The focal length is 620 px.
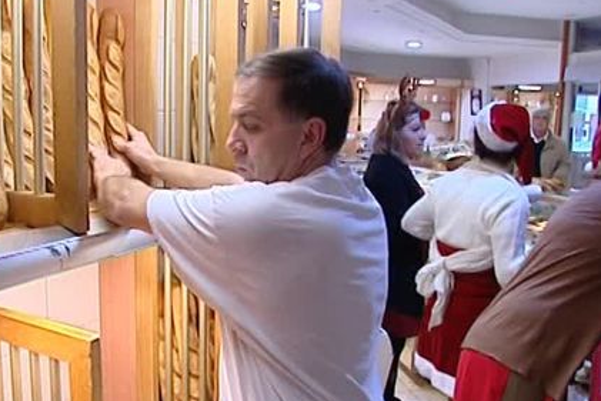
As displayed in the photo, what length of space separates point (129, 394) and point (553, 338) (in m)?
1.02

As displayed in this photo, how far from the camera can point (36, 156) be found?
89cm

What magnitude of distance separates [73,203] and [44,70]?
0.23 m

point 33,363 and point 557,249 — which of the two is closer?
point 33,363

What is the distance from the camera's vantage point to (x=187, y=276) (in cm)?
91

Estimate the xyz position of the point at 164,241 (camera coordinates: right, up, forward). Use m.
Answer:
(-0.20, -0.06, 0.90)

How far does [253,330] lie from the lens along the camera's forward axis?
0.89 metres

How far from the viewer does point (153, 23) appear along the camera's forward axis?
123 centimetres

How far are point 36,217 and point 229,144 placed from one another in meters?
0.31

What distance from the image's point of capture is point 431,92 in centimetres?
70

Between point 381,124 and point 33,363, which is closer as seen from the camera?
point 33,363

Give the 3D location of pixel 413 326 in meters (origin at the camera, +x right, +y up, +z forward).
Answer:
(0.44, -0.50, 2.49)

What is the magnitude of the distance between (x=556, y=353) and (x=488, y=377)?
0.17 m

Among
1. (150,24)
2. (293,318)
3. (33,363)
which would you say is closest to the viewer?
(293,318)

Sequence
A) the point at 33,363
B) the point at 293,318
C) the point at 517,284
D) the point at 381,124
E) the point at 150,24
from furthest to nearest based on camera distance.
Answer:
the point at 381,124, the point at 517,284, the point at 150,24, the point at 33,363, the point at 293,318

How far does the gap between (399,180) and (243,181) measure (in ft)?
4.49

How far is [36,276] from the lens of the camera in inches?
32.3

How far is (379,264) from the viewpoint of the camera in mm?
987

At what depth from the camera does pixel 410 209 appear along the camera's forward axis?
2.23m

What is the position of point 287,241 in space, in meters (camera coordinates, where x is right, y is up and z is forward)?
(-0.02, -0.06, 0.86)

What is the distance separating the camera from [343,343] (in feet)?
3.05

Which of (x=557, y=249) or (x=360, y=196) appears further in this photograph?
(x=557, y=249)

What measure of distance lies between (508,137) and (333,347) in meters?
0.79
